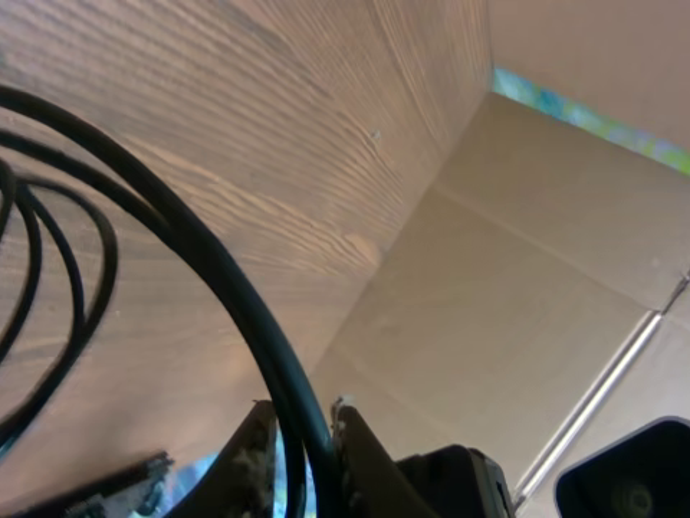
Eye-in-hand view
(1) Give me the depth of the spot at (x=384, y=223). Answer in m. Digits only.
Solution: 0.828
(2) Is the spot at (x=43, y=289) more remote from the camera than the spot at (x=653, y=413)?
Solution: no
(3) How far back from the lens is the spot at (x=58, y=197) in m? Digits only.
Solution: 0.277
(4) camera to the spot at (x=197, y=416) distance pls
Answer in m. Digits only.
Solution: 0.627
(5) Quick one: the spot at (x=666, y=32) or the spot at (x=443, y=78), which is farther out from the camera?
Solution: spot at (x=443, y=78)
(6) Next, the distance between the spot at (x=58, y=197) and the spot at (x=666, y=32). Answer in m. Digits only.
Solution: 0.643
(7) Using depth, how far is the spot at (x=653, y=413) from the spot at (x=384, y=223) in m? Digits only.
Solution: 0.530
